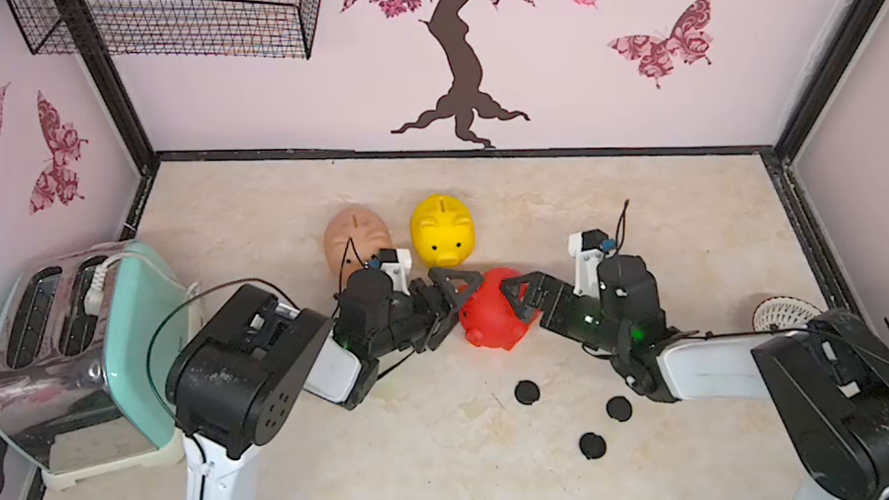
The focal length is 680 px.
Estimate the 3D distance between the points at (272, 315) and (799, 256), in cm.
87.1
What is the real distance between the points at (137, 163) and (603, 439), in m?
0.931
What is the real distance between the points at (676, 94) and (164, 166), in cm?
92.8
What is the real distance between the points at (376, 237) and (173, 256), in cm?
35.5
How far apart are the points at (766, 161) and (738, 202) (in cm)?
13.8
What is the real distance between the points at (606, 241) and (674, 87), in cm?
45.1
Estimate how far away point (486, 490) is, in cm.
86.2
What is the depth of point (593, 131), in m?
1.255
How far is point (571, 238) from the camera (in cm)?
90.8
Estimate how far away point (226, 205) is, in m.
1.169
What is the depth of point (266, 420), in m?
0.556
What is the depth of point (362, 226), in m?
1.005
